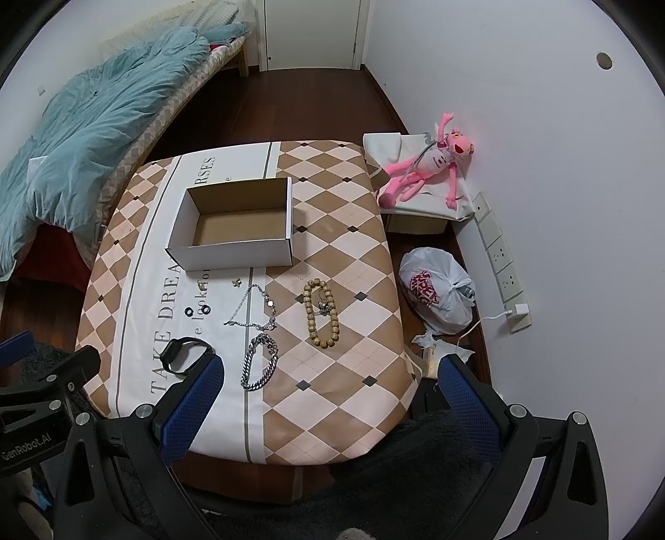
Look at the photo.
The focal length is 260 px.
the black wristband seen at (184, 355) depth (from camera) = 309 mm.
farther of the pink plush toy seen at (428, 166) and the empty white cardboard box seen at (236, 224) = The pink plush toy.
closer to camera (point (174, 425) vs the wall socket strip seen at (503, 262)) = Point (174, 425).
